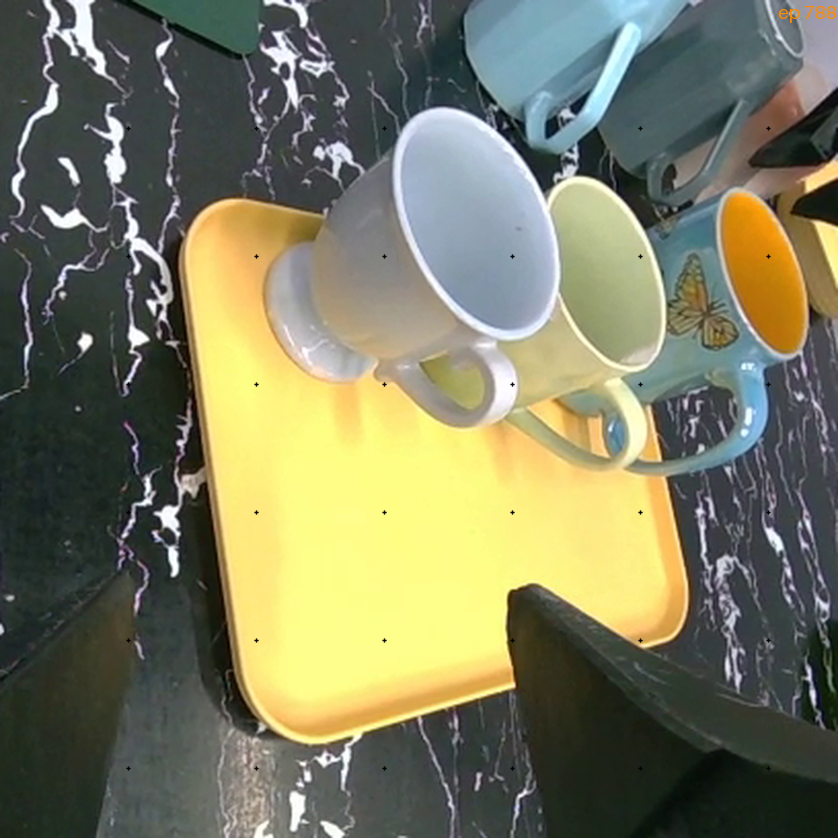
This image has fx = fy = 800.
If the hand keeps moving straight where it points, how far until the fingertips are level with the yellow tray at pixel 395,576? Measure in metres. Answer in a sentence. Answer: The forward distance from the fingertips along the tool axis to the yellow tray at pixel 395,576 is 0.12 m.
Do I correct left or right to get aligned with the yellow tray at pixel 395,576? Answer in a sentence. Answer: Aligning the TCP with the yellow tray at pixel 395,576 requires a shift to the right.
